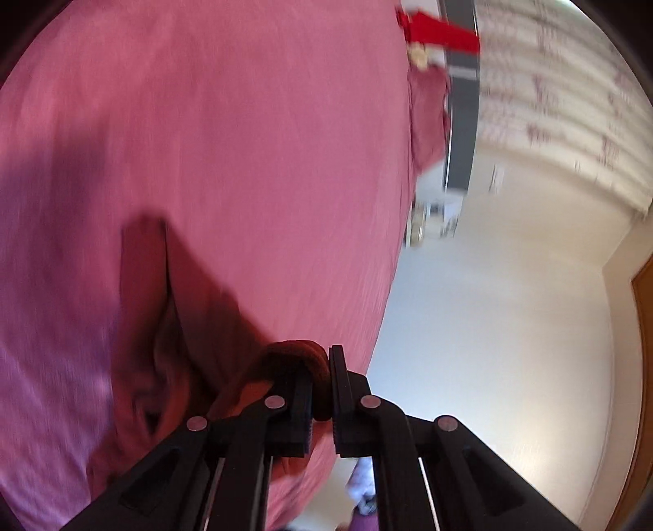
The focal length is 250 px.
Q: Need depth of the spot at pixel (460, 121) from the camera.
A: about 41.6 inches
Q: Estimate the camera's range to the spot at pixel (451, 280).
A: about 65.0 inches
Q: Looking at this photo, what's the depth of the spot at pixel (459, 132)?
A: about 43.7 inches
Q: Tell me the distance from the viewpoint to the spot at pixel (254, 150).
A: about 6.5 inches
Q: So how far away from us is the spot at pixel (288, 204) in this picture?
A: about 8.9 inches
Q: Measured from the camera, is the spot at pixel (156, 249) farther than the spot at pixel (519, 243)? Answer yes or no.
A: no
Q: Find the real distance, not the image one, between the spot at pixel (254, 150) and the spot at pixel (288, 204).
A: about 2.7 inches
